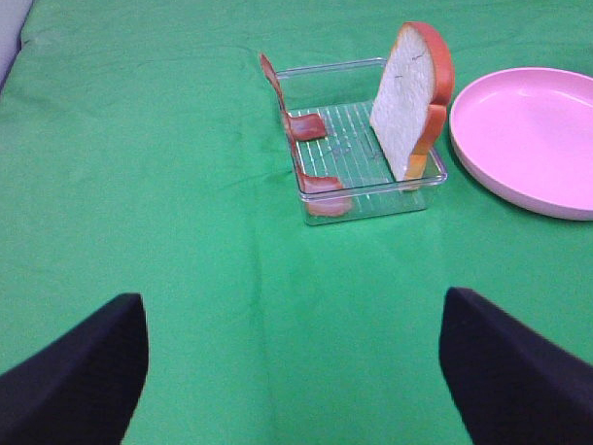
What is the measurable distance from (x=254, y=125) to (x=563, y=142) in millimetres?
331

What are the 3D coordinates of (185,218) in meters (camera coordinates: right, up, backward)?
(-0.107, 0.004, -0.460)

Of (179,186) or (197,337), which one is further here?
(179,186)

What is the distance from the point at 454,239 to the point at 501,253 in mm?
40

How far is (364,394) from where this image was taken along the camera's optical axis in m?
0.356

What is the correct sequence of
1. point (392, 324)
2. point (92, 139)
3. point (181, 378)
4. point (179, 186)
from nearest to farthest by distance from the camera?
point (181, 378), point (392, 324), point (179, 186), point (92, 139)

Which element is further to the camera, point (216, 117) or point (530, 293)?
point (216, 117)

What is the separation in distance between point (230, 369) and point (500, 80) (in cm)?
42.5

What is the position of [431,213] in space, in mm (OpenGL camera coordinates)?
(128, 9, -458)

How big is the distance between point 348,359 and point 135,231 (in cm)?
22.7

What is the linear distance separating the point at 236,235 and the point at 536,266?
264 millimetres

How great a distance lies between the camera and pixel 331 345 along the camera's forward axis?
380mm

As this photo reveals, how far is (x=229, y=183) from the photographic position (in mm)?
487

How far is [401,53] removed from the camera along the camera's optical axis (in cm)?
43.4

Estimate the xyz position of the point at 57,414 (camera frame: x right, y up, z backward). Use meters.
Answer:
(-0.038, -0.031, -0.079)

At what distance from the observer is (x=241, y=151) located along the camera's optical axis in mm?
516

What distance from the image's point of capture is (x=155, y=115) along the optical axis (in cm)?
55.7

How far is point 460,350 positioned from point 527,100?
513 mm

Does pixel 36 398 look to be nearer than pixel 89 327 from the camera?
Yes

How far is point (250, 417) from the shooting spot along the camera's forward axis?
0.348 metres

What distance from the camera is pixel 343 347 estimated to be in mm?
378

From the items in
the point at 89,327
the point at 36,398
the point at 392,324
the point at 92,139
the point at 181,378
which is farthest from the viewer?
the point at 92,139

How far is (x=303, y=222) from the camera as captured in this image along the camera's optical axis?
454 millimetres
